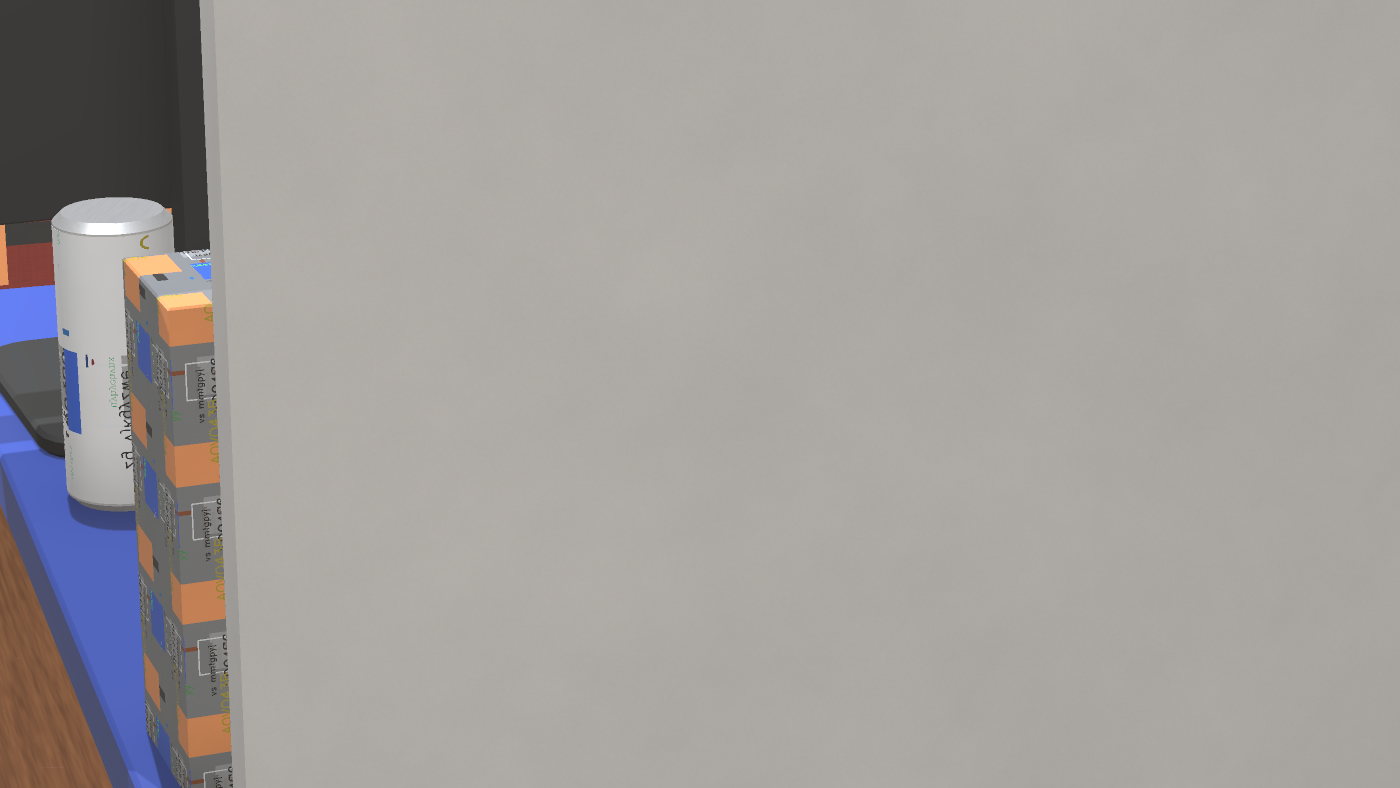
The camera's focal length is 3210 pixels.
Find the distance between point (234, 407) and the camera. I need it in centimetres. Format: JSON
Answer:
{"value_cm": 84.8}
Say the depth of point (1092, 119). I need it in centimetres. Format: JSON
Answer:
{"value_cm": 90.7}
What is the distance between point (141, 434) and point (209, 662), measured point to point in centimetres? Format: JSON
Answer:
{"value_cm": 8.8}
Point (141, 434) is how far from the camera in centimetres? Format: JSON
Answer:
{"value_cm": 116.1}
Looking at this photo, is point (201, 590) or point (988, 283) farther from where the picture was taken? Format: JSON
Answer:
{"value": "point (201, 590)"}
